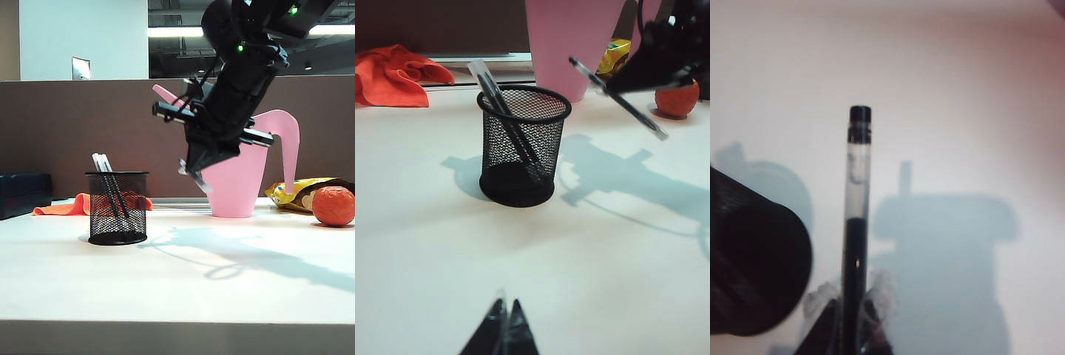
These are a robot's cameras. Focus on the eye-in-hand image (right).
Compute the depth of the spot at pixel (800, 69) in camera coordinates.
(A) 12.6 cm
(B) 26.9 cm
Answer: B
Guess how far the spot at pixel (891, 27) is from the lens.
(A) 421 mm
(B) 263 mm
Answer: B
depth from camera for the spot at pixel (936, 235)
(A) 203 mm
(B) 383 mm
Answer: A
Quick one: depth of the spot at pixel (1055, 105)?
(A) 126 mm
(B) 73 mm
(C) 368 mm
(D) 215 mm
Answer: D
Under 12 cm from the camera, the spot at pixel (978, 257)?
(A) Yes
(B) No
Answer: B
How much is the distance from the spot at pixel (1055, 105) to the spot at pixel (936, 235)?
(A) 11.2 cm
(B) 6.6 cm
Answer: A
